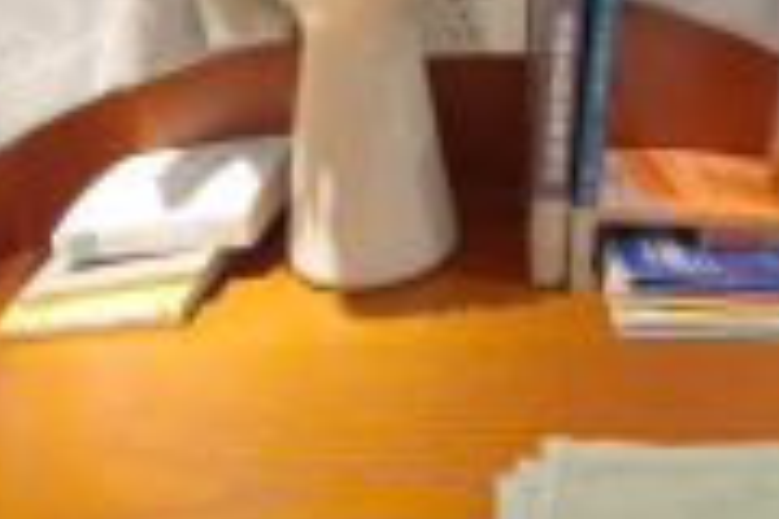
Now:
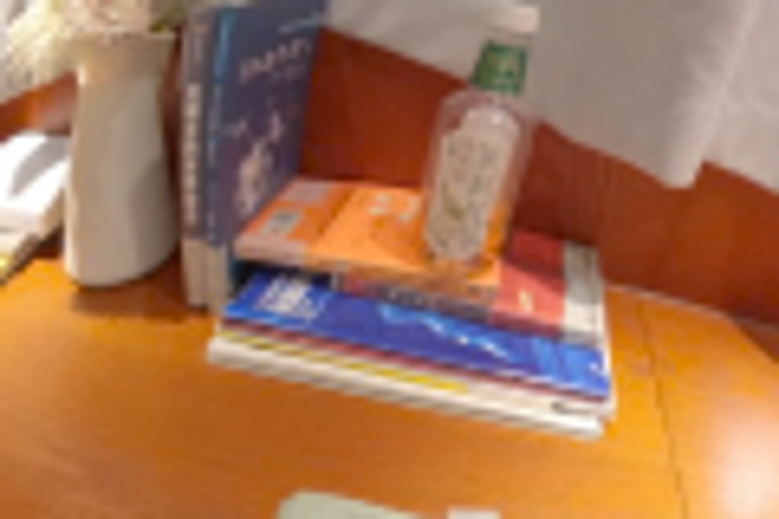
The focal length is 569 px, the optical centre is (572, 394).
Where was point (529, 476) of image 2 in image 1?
out of view
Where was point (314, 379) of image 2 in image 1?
[749, 332]
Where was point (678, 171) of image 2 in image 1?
out of view
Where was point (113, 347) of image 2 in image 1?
[469, 343]
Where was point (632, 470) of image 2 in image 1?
out of view
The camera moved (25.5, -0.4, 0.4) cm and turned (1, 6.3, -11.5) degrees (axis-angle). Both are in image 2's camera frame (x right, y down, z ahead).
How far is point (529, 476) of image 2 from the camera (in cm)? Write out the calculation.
Match in image 1: out of view, so can't triangulate
Estimated depth ≈ 36.1 cm
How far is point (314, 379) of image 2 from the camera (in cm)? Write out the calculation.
Match in image 1: (749, 332)
Lens distortion: too large to triangulate
Estimated depth ≈ 36.1 cm
